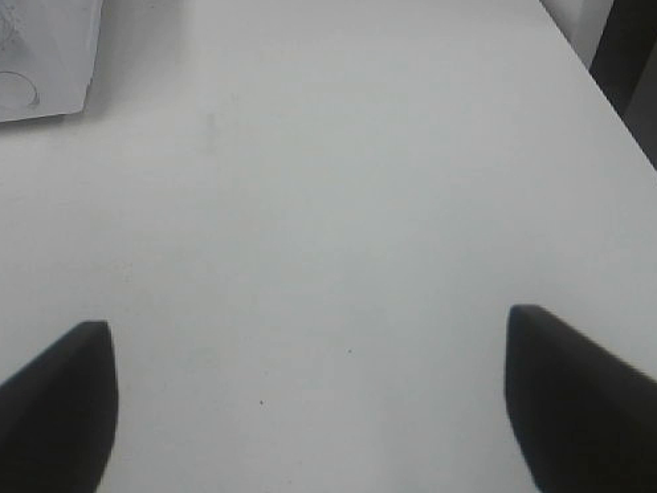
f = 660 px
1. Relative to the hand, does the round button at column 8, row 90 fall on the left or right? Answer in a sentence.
With the gripper as reference, the round button at column 8, row 90 sits to the left.
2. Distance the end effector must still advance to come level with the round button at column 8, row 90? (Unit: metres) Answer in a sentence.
Looking down the gripper's axis, the fingertips are behind the round button at column 8, row 90 by 0.390 m.
